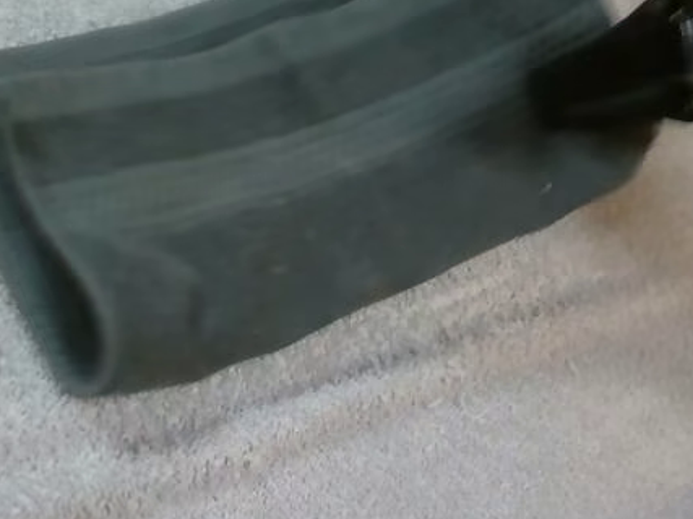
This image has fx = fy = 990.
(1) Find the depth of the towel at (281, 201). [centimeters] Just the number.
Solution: 35.2
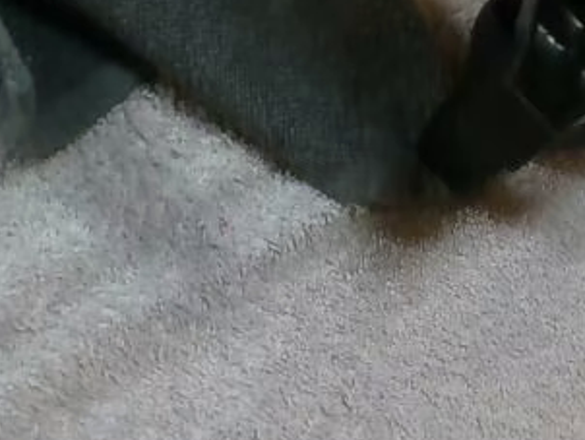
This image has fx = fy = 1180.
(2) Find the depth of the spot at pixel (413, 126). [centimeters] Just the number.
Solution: 34.4
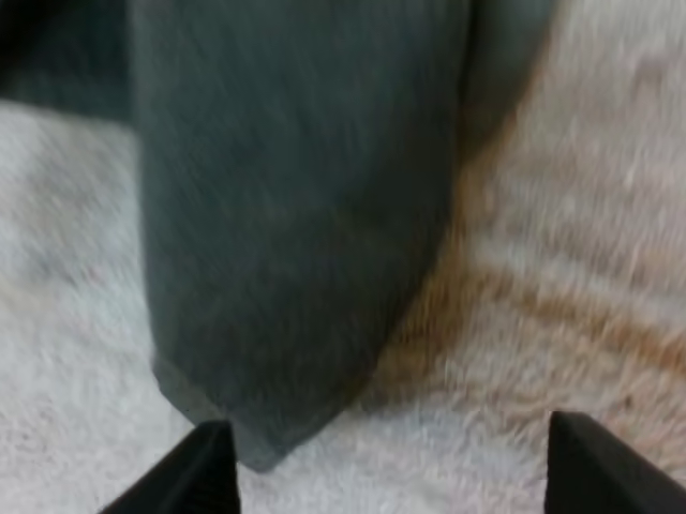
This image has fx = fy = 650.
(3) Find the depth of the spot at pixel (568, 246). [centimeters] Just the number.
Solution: 18.7
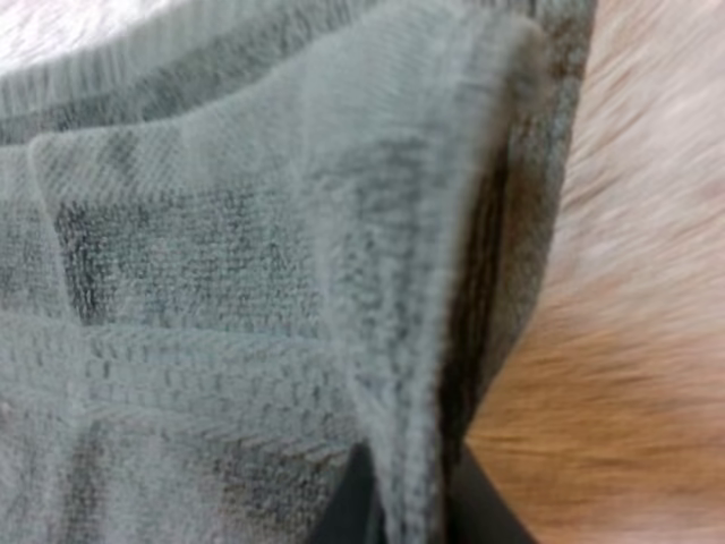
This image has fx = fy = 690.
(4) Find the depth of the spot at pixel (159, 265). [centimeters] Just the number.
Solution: 15.8
